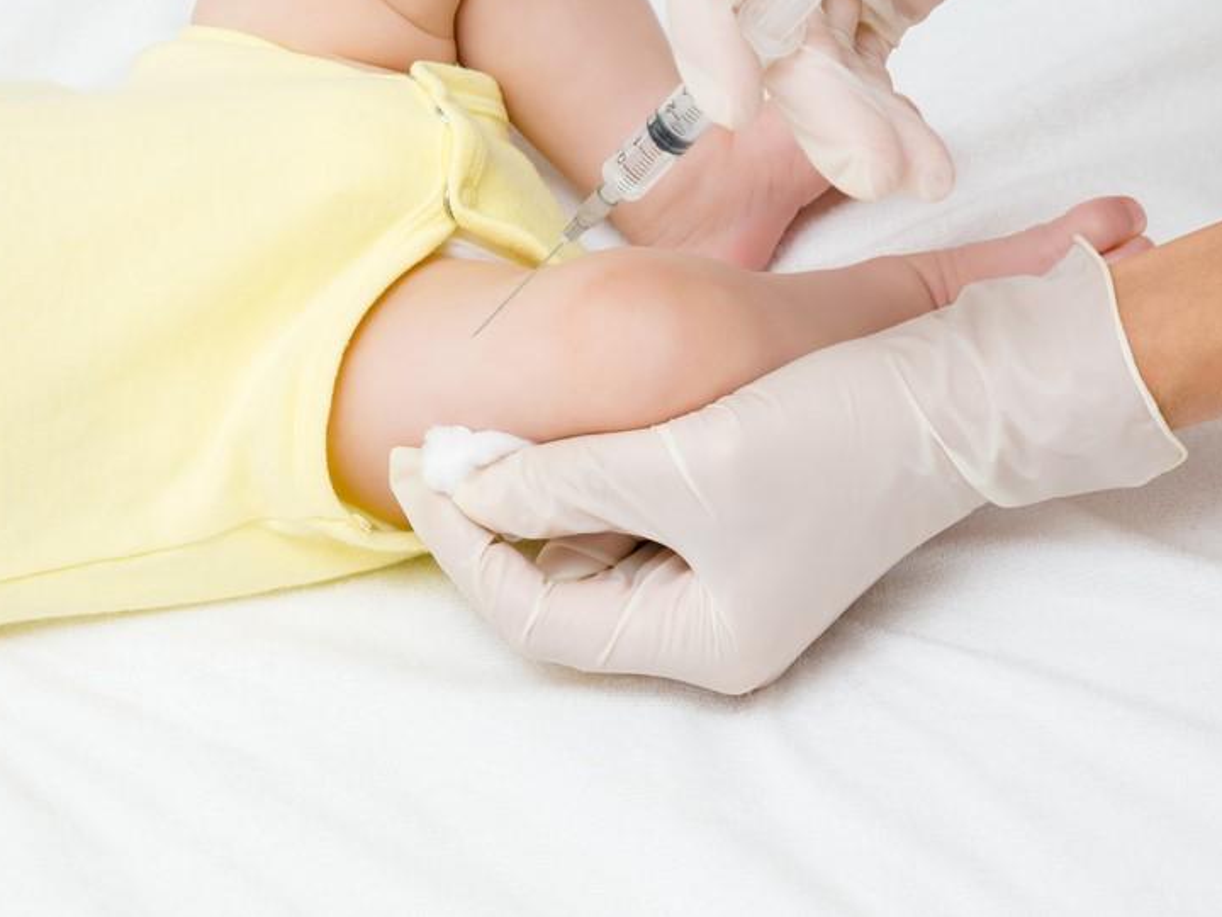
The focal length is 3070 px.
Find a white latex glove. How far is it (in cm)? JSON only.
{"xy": [800, 486], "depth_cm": 74.9}
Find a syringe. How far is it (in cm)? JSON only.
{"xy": [679, 109], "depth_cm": 76.3}
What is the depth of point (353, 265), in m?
0.81
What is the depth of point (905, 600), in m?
0.78
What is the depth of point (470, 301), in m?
0.79
